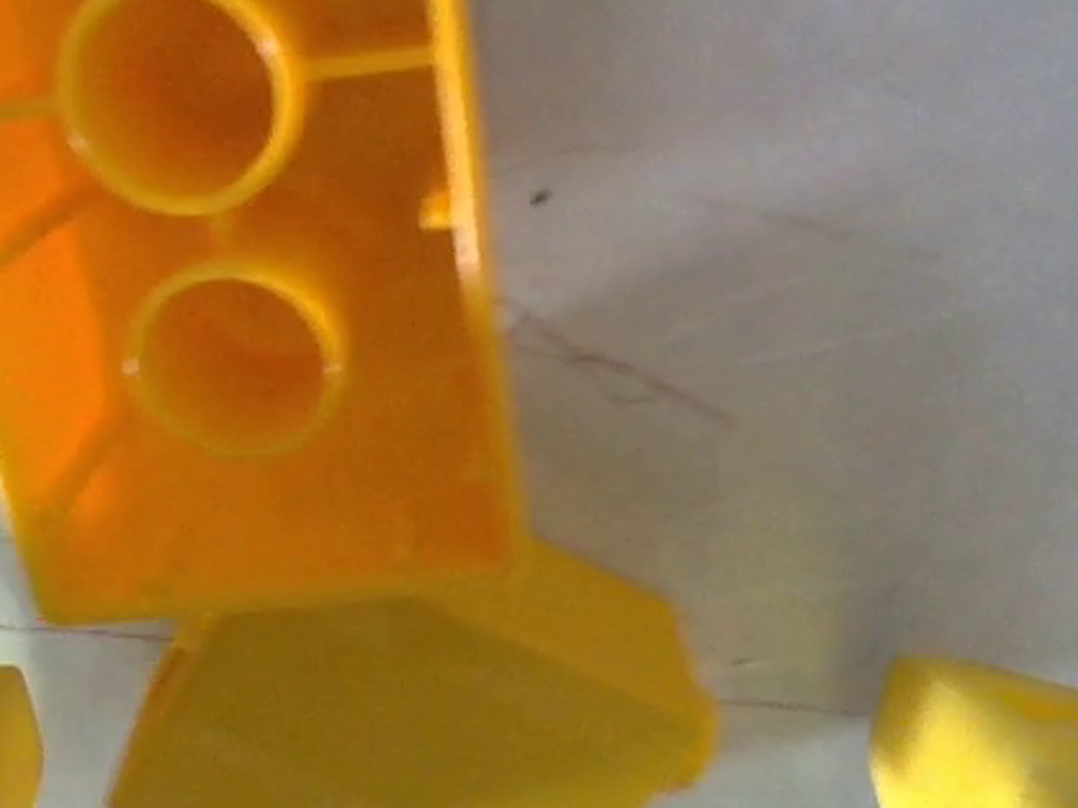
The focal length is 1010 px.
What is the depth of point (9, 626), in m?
0.093
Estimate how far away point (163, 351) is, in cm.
6.2
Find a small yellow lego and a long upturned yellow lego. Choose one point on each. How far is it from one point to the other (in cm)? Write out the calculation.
Small yellow lego: at (423, 742), depth ≈ 7.8 cm
Long upturned yellow lego: at (189, 150), depth ≈ 6.1 cm
Gap in the image plane ≈ 4.5 cm
Depth gap = 7.8 - 6.1 = 1.7 cm
Distance = √(gap in the image plane² + depth gap²) = √(4.5² + 1.7²) = 4.8 cm
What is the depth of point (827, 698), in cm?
9.6
